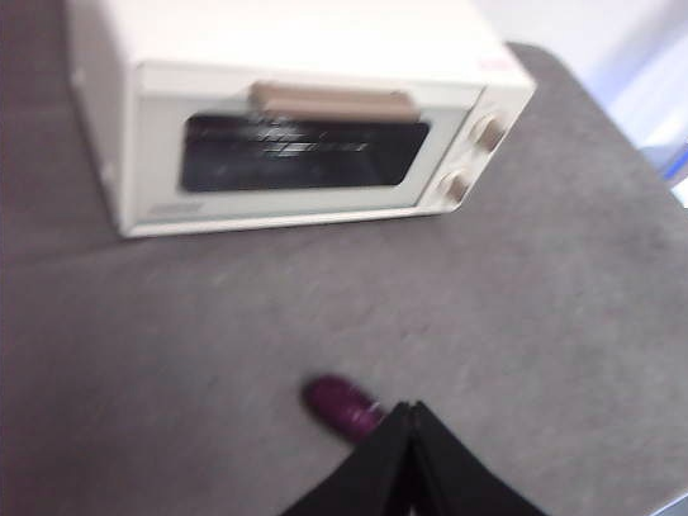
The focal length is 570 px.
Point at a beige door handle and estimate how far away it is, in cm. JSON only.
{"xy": [275, 100], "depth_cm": 40.7}
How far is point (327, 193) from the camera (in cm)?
55.8
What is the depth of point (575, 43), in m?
1.164
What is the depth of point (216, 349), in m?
0.490
